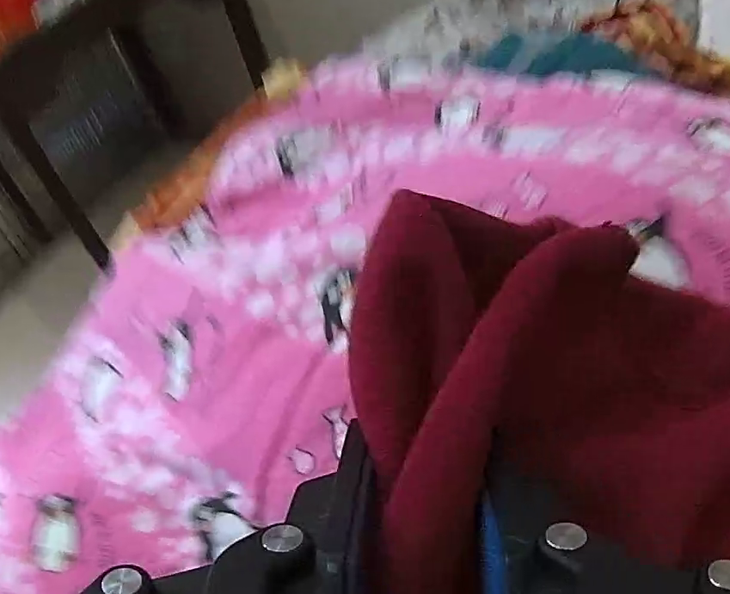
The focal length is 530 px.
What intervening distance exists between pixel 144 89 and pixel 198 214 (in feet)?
6.652

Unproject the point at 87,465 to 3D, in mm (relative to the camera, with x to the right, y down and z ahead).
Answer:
(-166, 98, 273)

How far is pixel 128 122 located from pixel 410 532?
2463mm

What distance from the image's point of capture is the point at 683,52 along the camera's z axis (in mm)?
425

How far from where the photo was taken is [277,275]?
0.880 feet

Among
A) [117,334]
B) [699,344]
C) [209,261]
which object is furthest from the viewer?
[117,334]

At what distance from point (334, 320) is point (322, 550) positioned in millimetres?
165

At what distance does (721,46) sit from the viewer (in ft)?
1.366

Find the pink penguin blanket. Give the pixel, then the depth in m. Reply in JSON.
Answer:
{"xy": [252, 276], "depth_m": 0.275}

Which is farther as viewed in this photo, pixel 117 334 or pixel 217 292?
pixel 117 334

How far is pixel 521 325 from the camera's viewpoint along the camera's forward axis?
10.7 cm

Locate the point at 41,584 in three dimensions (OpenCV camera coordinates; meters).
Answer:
(-0.183, 0.156, 0.222)

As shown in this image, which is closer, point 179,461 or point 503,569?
point 503,569

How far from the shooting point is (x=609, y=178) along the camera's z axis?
227 millimetres

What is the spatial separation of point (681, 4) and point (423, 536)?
0.645 metres

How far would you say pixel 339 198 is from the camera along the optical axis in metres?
0.317

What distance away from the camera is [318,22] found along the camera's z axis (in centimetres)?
136.3

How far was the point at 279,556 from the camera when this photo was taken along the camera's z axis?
7.2 cm
